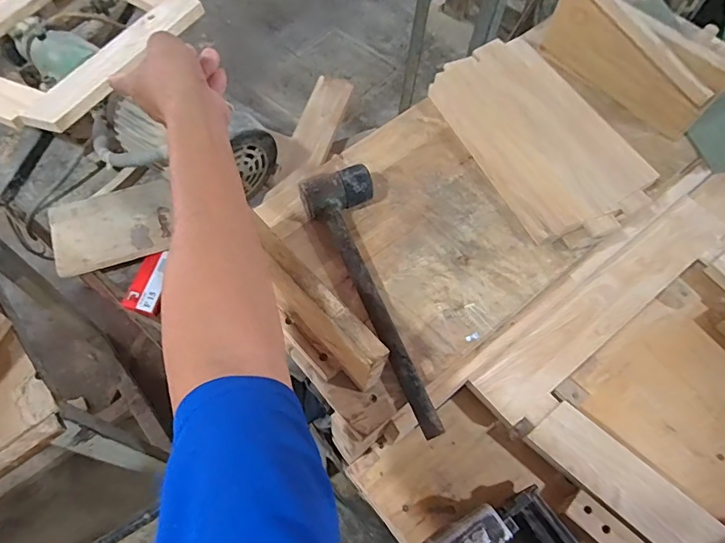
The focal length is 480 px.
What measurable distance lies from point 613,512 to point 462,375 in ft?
0.76

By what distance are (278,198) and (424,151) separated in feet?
0.68

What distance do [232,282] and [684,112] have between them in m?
0.63

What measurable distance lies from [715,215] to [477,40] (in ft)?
2.27

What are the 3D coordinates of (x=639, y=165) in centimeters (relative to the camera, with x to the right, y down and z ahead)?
(33.0, -12.5, 62.8)

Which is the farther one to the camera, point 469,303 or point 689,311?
point 689,311

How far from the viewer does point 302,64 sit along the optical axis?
2.22 m

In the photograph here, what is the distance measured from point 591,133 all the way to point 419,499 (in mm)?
503

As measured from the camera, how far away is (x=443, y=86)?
2.278 ft

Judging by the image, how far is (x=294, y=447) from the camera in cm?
25.1

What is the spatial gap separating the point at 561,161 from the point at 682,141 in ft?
0.65

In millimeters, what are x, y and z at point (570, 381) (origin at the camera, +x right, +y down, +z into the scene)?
(277, 152, 673)

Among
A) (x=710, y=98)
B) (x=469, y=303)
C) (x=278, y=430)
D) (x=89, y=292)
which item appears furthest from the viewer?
(x=89, y=292)

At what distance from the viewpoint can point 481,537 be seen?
0.53m

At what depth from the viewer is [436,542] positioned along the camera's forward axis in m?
0.52

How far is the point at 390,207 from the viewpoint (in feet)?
2.07

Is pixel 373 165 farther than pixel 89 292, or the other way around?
pixel 89 292

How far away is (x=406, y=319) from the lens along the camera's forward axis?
0.55m

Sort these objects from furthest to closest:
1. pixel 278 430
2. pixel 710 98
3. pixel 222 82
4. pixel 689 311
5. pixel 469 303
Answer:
pixel 689 311
pixel 710 98
pixel 469 303
pixel 222 82
pixel 278 430

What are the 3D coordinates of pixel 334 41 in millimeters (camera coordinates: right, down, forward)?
(-135, -1010, 2224)

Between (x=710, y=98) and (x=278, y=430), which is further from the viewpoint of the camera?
(x=710, y=98)

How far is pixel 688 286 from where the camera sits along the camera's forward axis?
2.498ft

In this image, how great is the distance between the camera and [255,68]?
2360 mm
